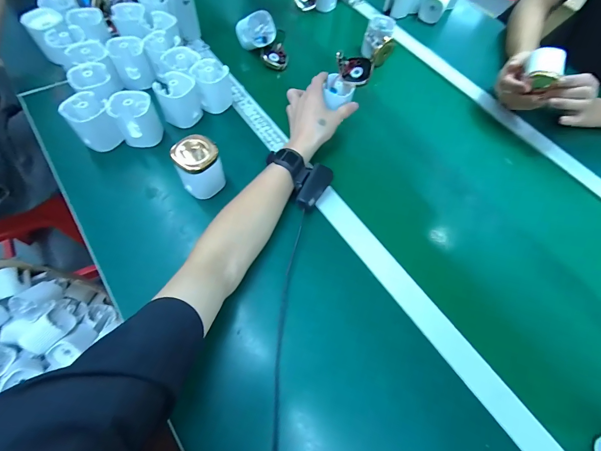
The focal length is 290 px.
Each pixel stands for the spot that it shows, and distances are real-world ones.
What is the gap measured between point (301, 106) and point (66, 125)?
35.7cm

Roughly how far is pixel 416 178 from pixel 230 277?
422 millimetres

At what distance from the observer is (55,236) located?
1.039m

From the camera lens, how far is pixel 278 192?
39.5cm

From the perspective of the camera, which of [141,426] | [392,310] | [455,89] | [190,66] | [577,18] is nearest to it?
[141,426]

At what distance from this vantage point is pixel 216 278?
309 millimetres

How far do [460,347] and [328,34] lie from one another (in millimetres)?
780

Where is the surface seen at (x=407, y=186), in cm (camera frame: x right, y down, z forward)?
(21.5, -7.8, 57.0)

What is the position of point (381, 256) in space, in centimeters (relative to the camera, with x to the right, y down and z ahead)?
(11.9, 4.5, 41.5)

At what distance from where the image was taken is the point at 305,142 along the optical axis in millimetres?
438

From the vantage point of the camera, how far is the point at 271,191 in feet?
1.262

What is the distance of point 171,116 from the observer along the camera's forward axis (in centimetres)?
47.0

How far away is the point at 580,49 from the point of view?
0.715m

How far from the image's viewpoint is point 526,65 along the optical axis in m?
0.537

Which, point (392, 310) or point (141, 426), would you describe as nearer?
point (141, 426)

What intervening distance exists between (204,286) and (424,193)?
1.477 ft

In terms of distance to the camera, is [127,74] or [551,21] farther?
[551,21]

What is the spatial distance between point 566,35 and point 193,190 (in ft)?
3.193

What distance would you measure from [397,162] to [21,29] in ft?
2.314

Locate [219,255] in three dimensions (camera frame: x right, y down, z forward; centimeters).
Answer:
(-8.9, 3.3, 31.9)

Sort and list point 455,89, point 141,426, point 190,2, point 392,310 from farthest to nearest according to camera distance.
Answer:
point 455,89 → point 190,2 → point 392,310 → point 141,426

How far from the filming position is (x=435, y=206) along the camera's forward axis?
1.808 ft
